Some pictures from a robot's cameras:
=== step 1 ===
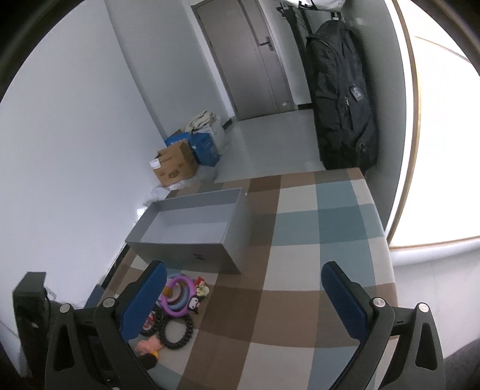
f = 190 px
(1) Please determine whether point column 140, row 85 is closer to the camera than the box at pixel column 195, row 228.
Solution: No
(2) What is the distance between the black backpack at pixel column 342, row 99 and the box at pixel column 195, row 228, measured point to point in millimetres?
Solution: 417
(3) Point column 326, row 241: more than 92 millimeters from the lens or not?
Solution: Yes
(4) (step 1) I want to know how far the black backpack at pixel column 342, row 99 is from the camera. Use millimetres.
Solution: 323
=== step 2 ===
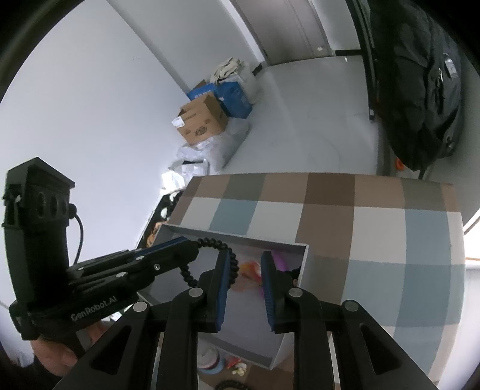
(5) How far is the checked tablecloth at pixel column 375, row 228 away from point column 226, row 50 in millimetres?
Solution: 1992
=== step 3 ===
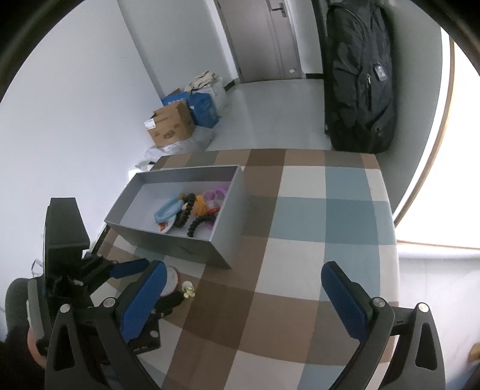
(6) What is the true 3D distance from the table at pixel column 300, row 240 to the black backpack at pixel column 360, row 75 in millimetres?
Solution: 341
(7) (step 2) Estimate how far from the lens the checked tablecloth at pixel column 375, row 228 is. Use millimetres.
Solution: 161
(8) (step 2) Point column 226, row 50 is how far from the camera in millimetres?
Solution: 1324
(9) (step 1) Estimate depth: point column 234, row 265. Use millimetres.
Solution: 209
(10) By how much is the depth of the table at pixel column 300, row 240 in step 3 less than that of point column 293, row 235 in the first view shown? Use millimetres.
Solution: 47
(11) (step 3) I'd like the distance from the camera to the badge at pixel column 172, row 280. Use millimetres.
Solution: 196
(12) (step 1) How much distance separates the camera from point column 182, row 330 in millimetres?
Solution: 180
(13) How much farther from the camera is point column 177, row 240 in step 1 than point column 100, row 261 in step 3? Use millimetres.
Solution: 137
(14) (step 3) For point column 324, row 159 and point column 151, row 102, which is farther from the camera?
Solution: point column 151, row 102
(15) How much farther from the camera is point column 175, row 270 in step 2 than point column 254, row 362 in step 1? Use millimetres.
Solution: 103
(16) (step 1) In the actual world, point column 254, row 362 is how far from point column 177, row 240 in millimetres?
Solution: 235
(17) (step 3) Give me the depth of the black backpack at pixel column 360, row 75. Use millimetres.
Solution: 237
